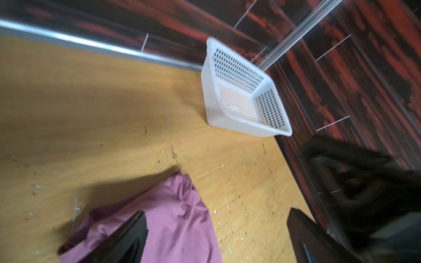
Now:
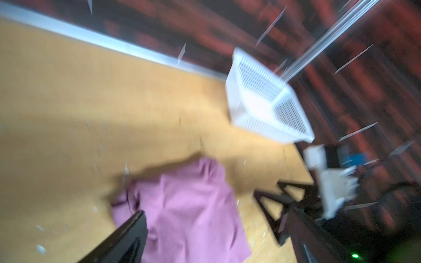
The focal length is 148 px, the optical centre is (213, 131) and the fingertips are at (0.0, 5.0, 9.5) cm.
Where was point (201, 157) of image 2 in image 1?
[172, 177]
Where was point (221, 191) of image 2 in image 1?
[195, 210]
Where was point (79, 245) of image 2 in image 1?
out of view
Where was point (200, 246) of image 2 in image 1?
out of view
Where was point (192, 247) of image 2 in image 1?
out of view
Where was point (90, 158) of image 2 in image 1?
[22, 201]
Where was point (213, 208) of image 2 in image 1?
[187, 231]
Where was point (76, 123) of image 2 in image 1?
out of view
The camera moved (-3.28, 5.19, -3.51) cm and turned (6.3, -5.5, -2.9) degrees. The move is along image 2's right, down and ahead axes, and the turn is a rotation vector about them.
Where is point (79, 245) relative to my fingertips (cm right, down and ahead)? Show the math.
Match in image 1: out of view, so can't triangulate
Depth ≈ 18.1 cm
Right of the camera ≈ -16.5 cm
Down from the camera ≈ 13.1 cm
From the fingertips = (right, down, depth) - fingertips = (-16.5, 13.1, 18.1) - (0.0, 5.0, 9.5) = (-16.5, 8.1, 8.6) cm
If I closed now, would that point be between the fingertips? no
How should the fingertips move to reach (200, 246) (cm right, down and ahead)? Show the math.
Match in image 1: out of view, so can't triangulate
Depth ≈ 24.7 cm
Right of the camera ≈ -2.2 cm
Down from the camera ≈ 18.1 cm
From the fingertips = (right, down, depth) - fingertips = (-2.2, 18.1, 24.7) - (0.0, 5.0, 9.5) = (-2.2, 13.1, 15.2) cm
If I closed now, would that point be between the fingertips? no
